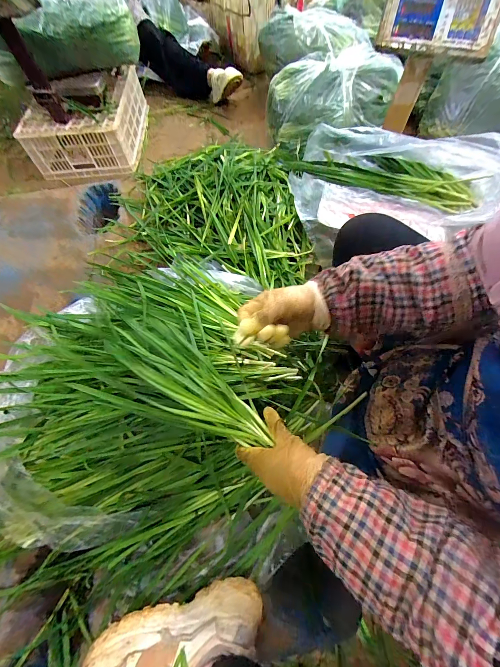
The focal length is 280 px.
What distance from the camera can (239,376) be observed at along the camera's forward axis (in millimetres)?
504

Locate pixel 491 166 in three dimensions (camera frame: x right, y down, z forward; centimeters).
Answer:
(48.4, -33.7, 53.8)

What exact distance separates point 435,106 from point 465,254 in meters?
1.139

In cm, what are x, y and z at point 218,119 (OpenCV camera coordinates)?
(-16.2, -108.6, 136.8)

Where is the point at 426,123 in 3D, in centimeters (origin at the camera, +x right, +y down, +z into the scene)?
(68.5, -81.7, 103.5)

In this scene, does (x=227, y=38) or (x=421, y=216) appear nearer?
(x=421, y=216)

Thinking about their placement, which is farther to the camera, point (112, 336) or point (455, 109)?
point (455, 109)

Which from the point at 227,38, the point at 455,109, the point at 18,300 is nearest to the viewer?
the point at 18,300

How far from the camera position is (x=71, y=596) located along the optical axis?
0.519 meters

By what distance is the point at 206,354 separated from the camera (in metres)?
0.526

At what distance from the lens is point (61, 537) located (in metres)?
0.476

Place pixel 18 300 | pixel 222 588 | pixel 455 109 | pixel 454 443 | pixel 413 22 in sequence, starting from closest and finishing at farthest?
pixel 454 443 → pixel 222 588 → pixel 413 22 → pixel 18 300 → pixel 455 109

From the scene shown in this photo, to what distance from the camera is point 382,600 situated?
0.237 m

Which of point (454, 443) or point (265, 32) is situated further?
point (265, 32)

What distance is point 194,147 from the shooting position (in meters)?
1.263

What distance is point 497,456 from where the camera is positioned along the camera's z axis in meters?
0.247

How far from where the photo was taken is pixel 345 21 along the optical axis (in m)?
1.026

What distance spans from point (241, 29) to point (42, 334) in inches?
72.70

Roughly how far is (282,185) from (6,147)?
1387mm

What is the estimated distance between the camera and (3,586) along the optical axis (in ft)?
1.646

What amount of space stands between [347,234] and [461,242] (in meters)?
0.203

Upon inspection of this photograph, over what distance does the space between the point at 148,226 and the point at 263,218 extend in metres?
0.348

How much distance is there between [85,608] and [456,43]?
1.270 metres
